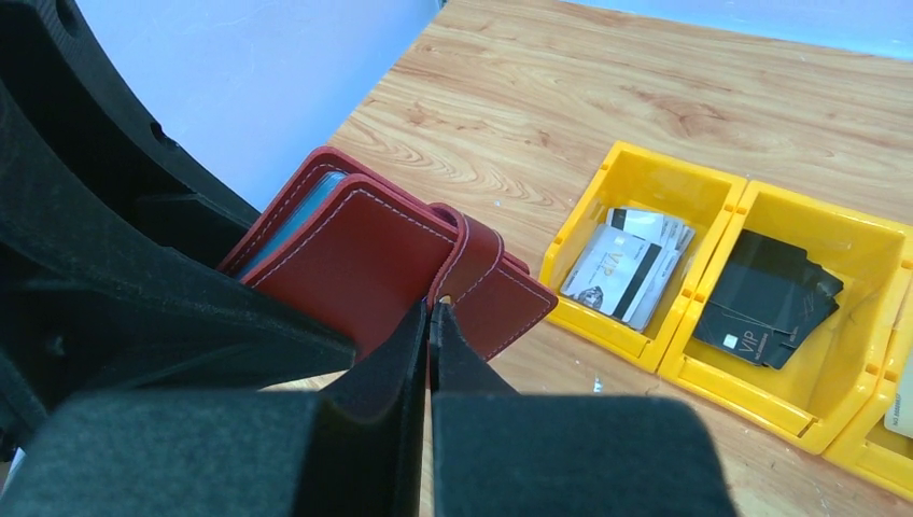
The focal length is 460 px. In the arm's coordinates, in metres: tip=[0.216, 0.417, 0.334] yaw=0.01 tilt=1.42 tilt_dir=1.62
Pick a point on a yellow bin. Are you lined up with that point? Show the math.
Yellow bin: at (803, 399)
Going straight down, the gripper lands at: (433, 316)
Gap right in the image ≈ 0.214 m
Gap up in the image ≈ 0.033 m (measured in the arm's xy plane; from this camera angle, the point appears below the landing spot)
Image right, in the arm's axes = (cos(yaw), sin(yaw)) = (cos(0.01), sin(0.01)) = (1.000, 0.010)
Image up, in the arm's axes = (-sin(yaw), cos(yaw)) = (-0.010, 1.000)
Move = gap right × image right + gap up × image up = 0.214 × (1.000, 0.010) + 0.033 × (-0.010, 1.000) = (0.214, 0.035) m
New position = tip + move = (0.216, 0.417) + (0.214, 0.035) = (0.430, 0.452) m
Length of the move = √(0.214² + 0.035²) = 0.217 m
Lined up (within 0.02 m)? 0.217 ≥ 0.02, so no
